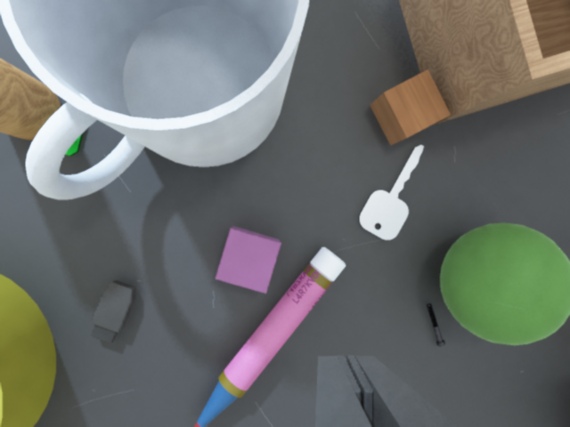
Prompt: From the camera, how far is the marker at (272, 333) (centimetres)? No need to be exact. Digits only.
Response: 22

Prompt: Is the ball at (507, 284) farther from the camera than the bolt at (435, 326), or is it the other way around?
Response: bolt

Prompt: How far is it from the key at (388, 204) over to the ball at (507, 284) (centimetres)? No need to be exact. Digits only.
Response: 7

Prompt: Looking at this photo, what's the depth of the block at (248, 259) (centimetres)? No need to be exact. Digits only.
Response: 21

Prompt: Report the depth value at the cube at (410, 108). Use centimetres. No need to be exact. Digits only.
Response: 21

Prompt: Measure how far the block at (248, 259) and the bolt at (435, 326) are from each other. Use centimetres. No need to be exact. Digits only.
Response: 11

